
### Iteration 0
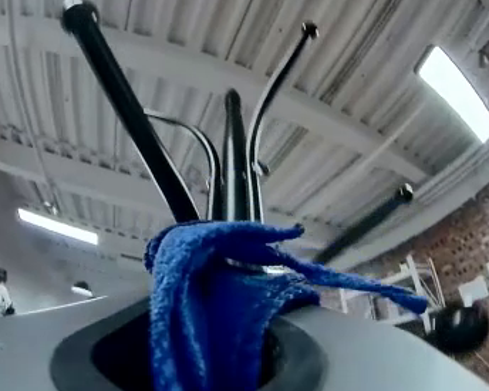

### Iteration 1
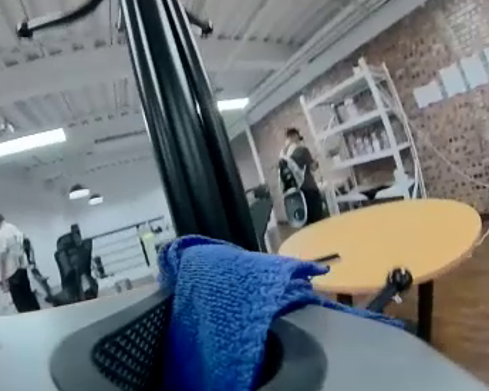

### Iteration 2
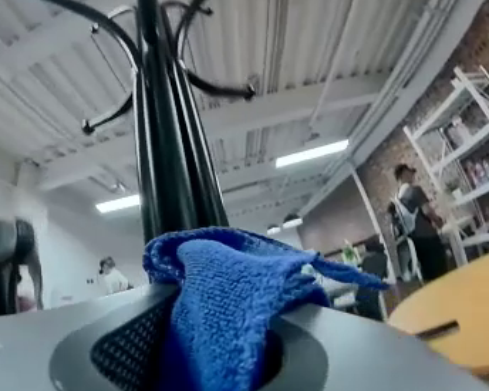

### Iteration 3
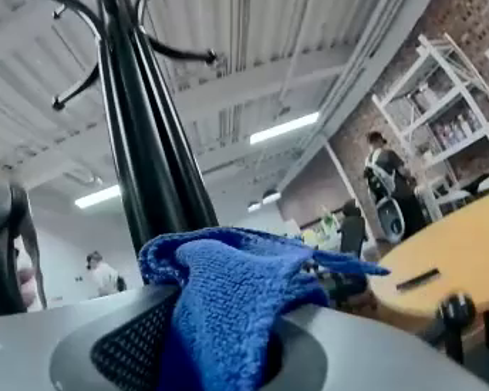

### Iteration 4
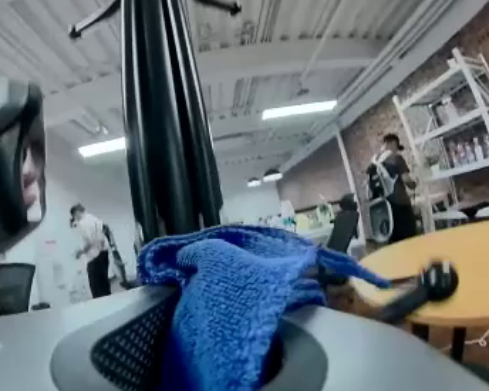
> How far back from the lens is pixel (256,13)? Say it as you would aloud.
six feet
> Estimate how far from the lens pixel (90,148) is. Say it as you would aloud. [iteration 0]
seven feet
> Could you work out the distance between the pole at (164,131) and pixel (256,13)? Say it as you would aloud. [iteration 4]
eight feet
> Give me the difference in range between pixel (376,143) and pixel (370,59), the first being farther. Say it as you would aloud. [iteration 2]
four feet
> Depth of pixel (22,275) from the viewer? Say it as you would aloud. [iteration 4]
three feet
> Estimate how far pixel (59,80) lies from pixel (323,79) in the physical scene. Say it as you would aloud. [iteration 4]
thirteen feet
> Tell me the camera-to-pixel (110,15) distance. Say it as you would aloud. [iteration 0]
three feet
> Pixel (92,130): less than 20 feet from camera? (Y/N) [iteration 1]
Y
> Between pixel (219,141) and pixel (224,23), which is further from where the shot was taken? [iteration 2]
pixel (219,141)
